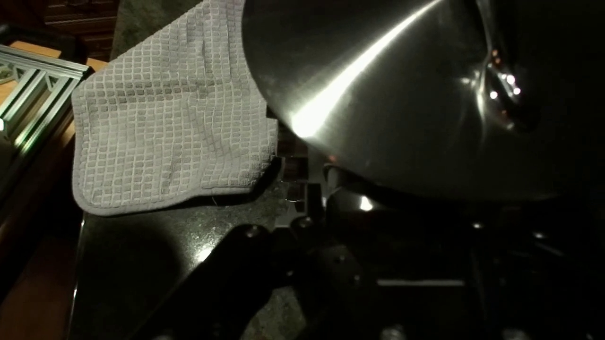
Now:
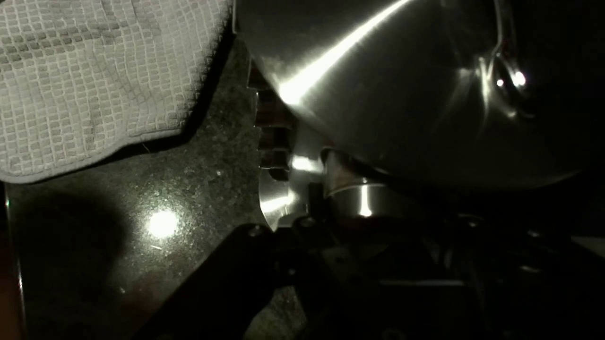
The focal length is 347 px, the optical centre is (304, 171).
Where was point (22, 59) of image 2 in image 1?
[127, 102]
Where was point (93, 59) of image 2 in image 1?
[186, 110]
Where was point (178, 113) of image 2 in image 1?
[251, 172]
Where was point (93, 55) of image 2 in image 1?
[186, 106]
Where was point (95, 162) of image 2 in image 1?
[166, 206]
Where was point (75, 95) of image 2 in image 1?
[163, 140]
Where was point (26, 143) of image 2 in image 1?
[111, 178]
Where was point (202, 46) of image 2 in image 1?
hidden
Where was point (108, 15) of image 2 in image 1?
[207, 73]
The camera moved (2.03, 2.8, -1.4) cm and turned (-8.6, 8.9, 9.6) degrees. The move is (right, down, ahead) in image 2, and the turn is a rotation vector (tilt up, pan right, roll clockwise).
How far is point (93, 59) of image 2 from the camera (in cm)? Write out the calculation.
Match in image 1: (186, 110)
Lens distortion: small
Without the rotation = (186, 110) rotated by (8.6, -8.9, -9.6) degrees = (102, 76)
Shift in y = 76 - 59 = 17 px
Pixels from centre = 76 - 171 = -95 px
Depth = (focal length · move down - pixels from centre · move ahead) / shift = (347 · 2.8 - (-95) · (-1.4)) / 17 = (971.6 - 133) / 17 = 838.6 / 17 = 49.3 cm
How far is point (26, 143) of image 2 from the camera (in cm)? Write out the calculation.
Match in image 1: (111, 178)
Lens distortion: small
Without the rotation = (111, 178) rotated by (8.6, -8.9, -9.6) degrees = (33, 164)
Shift in y = 164 - 143 = 21 px
Pixels from centre = 164 - 171 = -7 px
Depth = (focal length · move down - pixels from centre · move ahead) / shift = (347 · 2.8 - (-7) · (-1.4)) / 21 = (971.6 - 9.8) / 21 = 961.8 / 21 = 45.8 cm
